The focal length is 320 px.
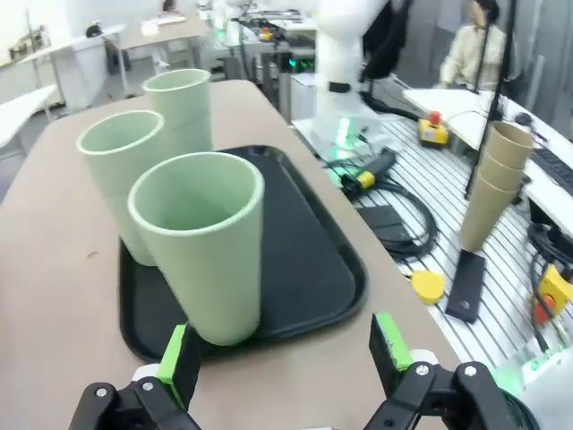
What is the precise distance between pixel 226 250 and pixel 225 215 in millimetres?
82

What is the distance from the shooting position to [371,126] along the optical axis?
2.728ft

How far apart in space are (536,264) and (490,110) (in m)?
0.329

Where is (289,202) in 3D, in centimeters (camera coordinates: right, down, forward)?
(0.7, -2.1, 44.0)

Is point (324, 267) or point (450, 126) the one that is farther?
point (450, 126)

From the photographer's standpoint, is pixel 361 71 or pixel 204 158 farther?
pixel 361 71

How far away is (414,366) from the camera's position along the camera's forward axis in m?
0.098

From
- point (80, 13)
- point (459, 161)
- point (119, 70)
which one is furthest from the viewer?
point (119, 70)

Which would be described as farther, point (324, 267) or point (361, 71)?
point (361, 71)

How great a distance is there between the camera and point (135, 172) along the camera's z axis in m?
0.262

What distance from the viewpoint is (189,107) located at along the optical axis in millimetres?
367

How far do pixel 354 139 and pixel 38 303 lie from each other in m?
0.759

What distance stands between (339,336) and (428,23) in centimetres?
373.0

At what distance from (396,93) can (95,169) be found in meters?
3.523

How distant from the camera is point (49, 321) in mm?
289

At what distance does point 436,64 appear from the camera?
3022 mm

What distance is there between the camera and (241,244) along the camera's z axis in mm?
193

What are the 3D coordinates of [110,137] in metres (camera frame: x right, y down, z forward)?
(-0.179, -0.083, 0.295)

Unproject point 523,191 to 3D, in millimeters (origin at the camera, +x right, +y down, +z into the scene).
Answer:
(594, -68, 654)

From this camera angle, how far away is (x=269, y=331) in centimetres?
29.6

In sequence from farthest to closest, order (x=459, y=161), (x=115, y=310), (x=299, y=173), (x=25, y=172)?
(x=459, y=161), (x=25, y=172), (x=299, y=173), (x=115, y=310)

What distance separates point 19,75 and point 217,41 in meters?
2.764

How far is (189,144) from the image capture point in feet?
1.315
